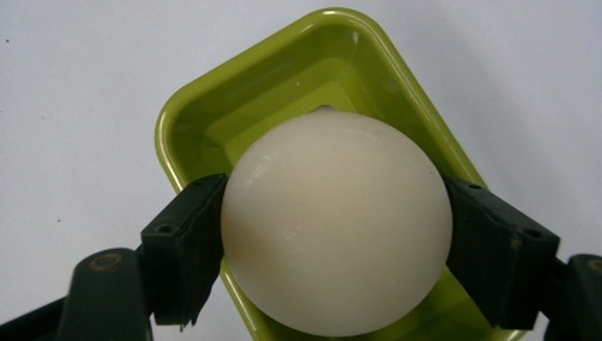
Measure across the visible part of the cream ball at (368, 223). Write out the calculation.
True size: about 5.8 cm
Endpoints: (222, 223), (450, 223)
Size in pixels = 450 - 222 = 228 px
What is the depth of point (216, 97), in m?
0.114
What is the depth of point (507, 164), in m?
0.135
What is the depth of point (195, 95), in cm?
10.9
